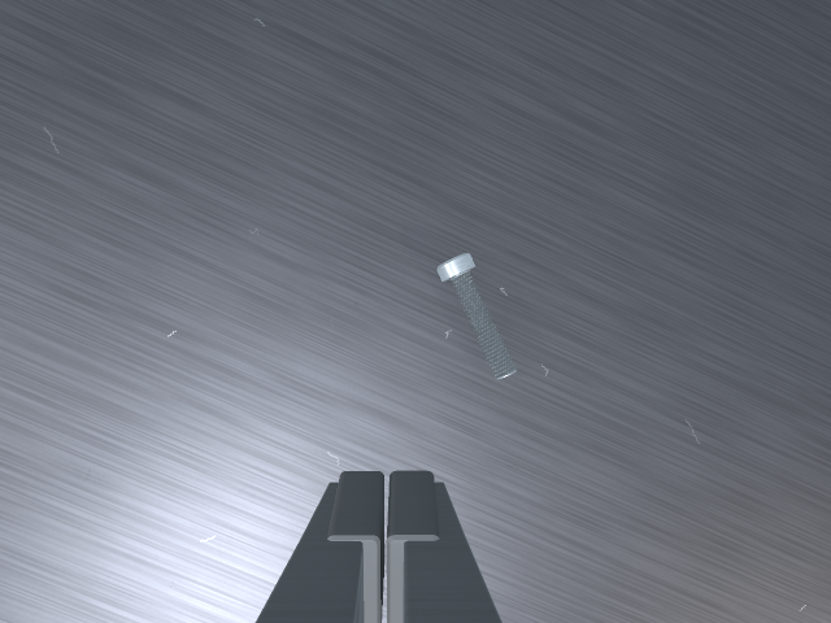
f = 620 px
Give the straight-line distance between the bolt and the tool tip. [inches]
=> roughly 4.1 inches
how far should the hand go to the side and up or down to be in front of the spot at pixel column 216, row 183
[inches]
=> 2.3 inches to the left, 2.2 inches up
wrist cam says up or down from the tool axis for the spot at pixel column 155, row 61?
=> up
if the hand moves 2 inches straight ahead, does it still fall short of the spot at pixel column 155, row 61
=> yes
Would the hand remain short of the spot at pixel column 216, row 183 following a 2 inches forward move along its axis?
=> yes
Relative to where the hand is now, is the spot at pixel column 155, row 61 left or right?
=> left
